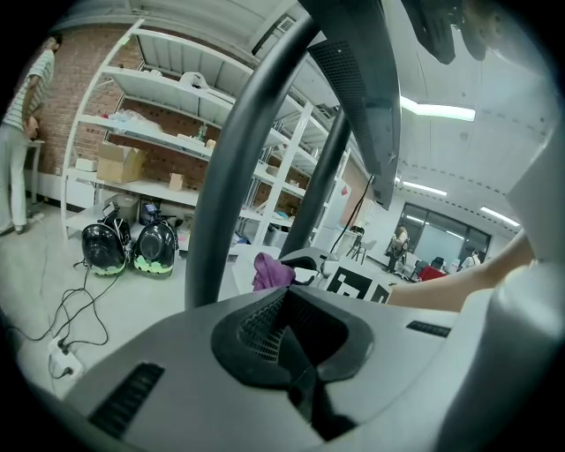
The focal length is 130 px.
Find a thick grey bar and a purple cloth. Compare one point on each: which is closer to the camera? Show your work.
Thick grey bar: at (328, 163), depth ~ 26.9 cm
Purple cloth: at (274, 274), depth ~ 21.9 cm
Depths: 21.9 < 26.9
Closer to the camera: purple cloth
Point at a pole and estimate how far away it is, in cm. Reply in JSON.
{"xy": [244, 134], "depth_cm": 11.3}
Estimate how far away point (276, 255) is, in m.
1.278
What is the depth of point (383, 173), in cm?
28.1
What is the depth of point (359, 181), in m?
3.533
